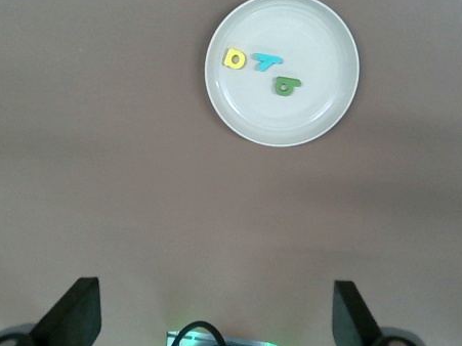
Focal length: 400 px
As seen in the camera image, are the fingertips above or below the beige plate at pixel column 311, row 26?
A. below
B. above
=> A
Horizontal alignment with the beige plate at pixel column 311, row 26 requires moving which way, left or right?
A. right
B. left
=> A
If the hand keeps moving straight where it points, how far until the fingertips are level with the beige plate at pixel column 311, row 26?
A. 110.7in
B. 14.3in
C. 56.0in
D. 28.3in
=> B
